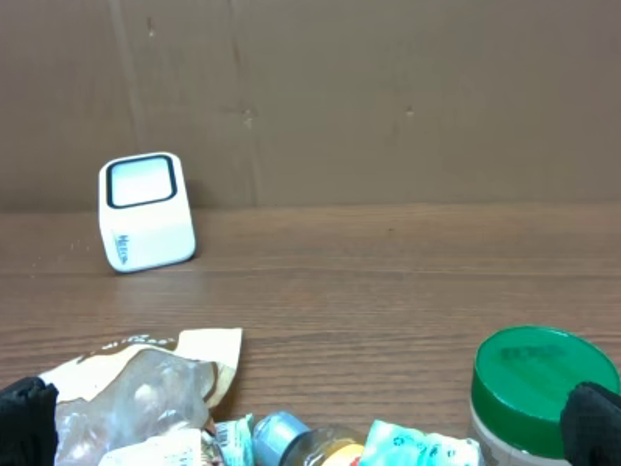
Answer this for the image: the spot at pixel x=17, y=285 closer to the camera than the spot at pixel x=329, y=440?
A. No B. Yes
A
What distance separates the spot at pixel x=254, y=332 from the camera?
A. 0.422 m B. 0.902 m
A
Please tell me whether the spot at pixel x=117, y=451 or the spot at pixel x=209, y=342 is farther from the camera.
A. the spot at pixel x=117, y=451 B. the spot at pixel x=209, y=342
B
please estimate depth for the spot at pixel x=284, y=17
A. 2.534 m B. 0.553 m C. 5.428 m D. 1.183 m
B
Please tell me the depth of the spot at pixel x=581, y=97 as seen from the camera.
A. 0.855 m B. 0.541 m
B
